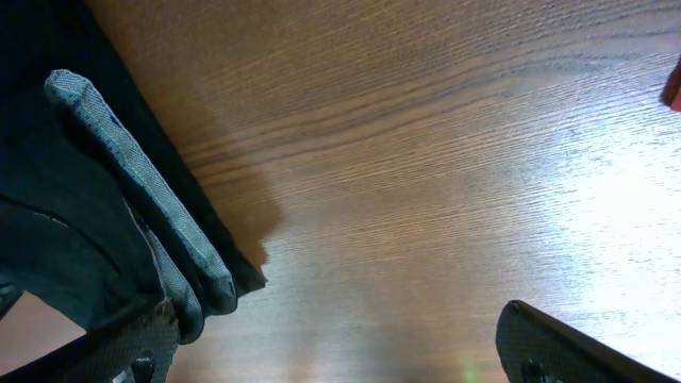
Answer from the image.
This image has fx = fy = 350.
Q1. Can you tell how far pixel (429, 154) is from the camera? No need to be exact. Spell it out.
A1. Two hundred thirty millimetres

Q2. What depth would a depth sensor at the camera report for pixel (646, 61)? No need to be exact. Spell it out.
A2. One hundred seventy-nine millimetres

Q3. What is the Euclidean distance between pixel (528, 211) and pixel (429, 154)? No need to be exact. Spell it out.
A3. Eighty millimetres

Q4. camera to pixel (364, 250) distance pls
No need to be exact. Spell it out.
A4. Two hundred eighty-two millimetres

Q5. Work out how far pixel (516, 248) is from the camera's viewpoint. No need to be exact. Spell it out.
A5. Two hundred fifty-two millimetres

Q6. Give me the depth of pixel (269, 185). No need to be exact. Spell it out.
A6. Two hundred sixty-nine millimetres

